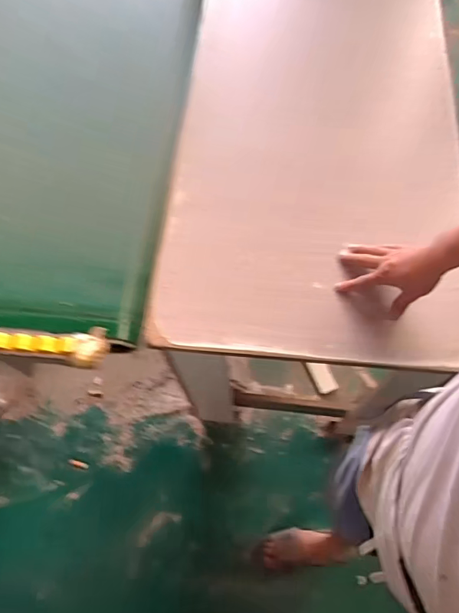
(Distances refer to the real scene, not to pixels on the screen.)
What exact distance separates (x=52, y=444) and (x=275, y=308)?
40.77 inches

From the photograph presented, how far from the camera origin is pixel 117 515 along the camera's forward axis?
4.523 feet

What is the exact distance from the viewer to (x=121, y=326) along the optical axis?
76.8cm

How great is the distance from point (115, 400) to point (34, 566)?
51.0cm

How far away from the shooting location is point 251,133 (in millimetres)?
1012

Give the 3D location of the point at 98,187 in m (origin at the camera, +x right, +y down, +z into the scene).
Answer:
(-0.243, -0.222, 0.861)

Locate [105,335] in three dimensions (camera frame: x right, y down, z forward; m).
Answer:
(-0.198, 0.047, 0.744)

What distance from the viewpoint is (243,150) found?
98.6 cm

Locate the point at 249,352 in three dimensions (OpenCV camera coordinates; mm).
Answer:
(33, 77, 773)

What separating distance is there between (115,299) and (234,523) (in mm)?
927

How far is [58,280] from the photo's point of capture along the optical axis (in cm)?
78.2

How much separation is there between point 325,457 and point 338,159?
91.2 centimetres

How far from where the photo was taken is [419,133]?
999 millimetres

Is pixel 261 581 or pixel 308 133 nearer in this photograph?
pixel 308 133

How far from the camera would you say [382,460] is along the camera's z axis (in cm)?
61.7

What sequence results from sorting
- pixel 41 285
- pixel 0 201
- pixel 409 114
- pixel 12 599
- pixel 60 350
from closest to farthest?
1. pixel 60 350
2. pixel 41 285
3. pixel 0 201
4. pixel 409 114
5. pixel 12 599

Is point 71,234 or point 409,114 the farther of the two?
point 409,114

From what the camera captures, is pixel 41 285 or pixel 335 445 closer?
pixel 41 285

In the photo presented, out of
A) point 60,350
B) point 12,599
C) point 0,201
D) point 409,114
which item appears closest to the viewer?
point 60,350

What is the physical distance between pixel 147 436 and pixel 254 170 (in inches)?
36.78

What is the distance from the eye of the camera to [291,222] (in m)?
0.90

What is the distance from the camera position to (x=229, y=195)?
920mm

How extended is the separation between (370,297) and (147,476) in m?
0.97
